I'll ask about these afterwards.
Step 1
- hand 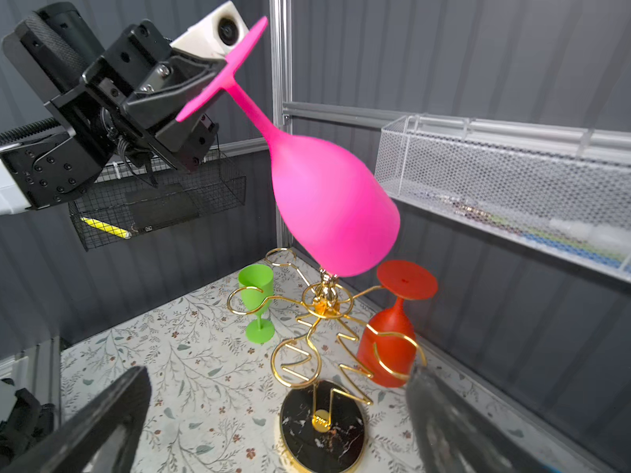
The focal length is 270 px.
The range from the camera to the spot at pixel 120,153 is 23.3 cm.
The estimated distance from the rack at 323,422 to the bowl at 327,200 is 45.3 cm.
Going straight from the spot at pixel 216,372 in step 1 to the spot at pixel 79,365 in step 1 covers 32.6 cm.
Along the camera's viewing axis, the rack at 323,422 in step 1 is 49.0 cm out.
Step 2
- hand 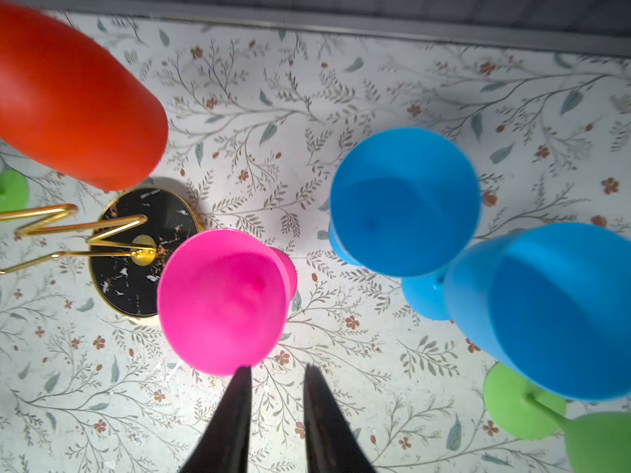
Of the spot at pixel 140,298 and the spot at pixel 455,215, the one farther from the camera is the spot at pixel 140,298.
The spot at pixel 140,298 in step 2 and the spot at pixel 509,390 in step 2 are 41.8 cm apart.
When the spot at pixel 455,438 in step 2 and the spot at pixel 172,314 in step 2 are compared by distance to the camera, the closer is the spot at pixel 172,314 in step 2.
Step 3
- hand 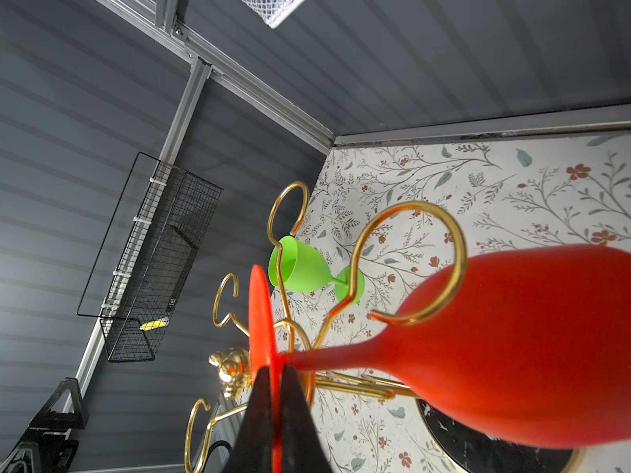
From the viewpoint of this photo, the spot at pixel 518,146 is 39.6 cm away.
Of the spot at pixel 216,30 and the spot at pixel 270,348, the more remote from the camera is the spot at pixel 216,30.
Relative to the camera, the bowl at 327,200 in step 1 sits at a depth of 18.6 cm.
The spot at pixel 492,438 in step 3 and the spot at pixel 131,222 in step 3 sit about 68.9 cm from each other.
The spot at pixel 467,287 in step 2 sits 18.0 cm from the camera.
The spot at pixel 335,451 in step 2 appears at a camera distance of 6.3 cm.
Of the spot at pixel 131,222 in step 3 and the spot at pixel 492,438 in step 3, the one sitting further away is the spot at pixel 131,222 in step 3.
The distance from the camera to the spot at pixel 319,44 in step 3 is 42.6 cm.
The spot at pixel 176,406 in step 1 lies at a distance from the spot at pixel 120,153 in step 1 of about 48.6 cm.
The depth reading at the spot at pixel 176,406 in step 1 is 50.2 cm.
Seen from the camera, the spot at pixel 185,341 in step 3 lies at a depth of 69.4 cm.
